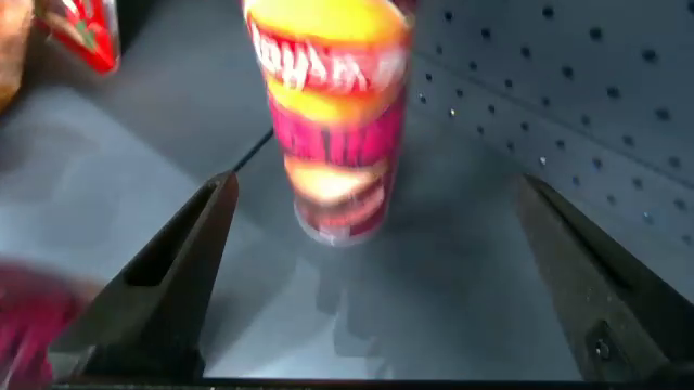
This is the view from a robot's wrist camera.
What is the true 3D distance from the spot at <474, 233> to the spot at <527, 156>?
Roughly 74 millimetres in a straight line.
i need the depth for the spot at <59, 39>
Somewhere near 305 millimetres.
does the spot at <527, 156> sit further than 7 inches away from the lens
Yes.
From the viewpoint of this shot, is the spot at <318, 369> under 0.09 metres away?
No.
